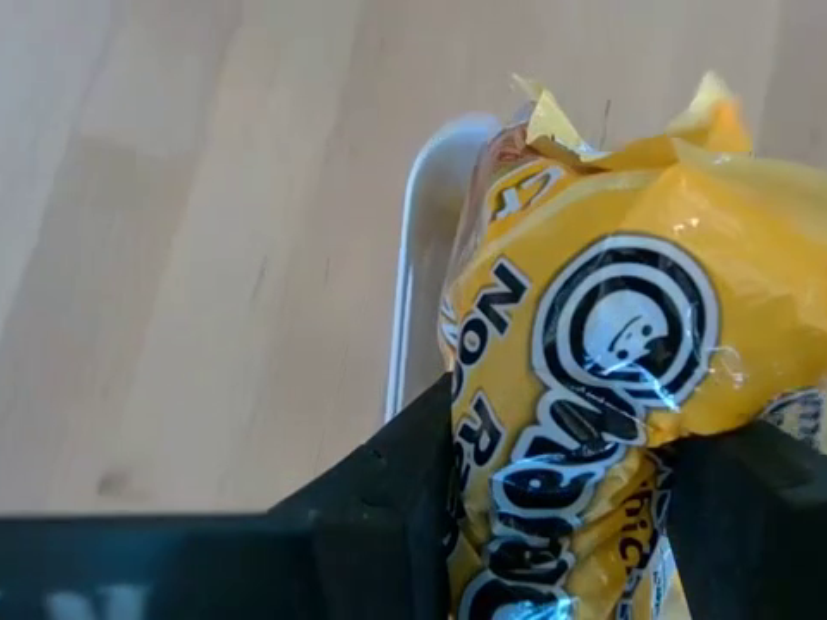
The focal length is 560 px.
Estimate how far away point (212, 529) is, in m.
0.035
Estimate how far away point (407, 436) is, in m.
0.077
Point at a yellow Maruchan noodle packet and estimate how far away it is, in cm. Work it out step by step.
Location: (707, 276)
Endpoints: (515, 224), (745, 421)
Size in pixels = sqrt((745 - 515)**2 + (421 - 224)**2) = 303 px
Physical size ~ 3.9 cm
Distance from the camera = focal length * physical size / size in pixels = 560 * 3.9 / 303 = 7.2 cm
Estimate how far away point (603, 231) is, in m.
0.071
